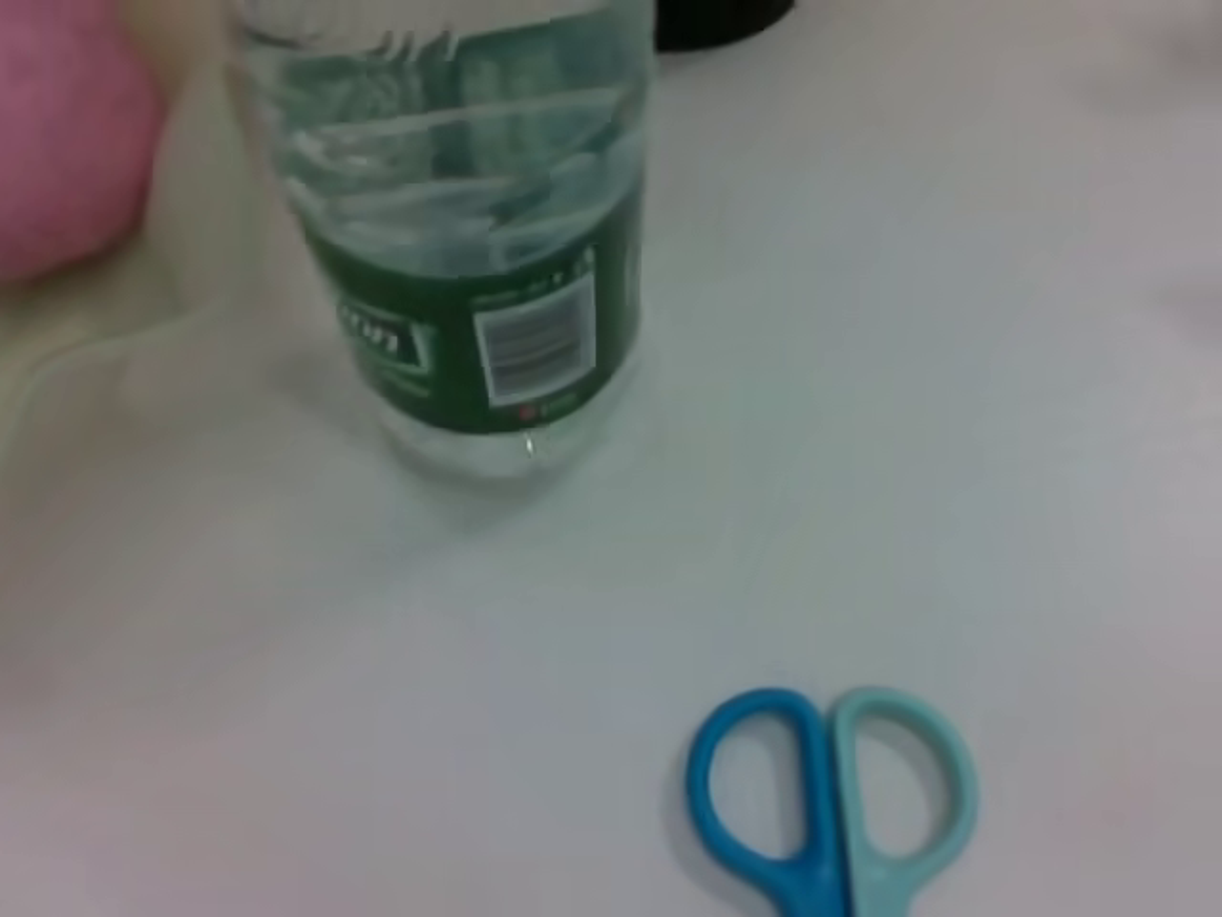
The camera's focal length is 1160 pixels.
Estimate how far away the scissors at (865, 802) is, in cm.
21.3
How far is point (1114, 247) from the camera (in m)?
0.271
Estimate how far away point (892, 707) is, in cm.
22.4
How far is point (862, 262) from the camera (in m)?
0.271
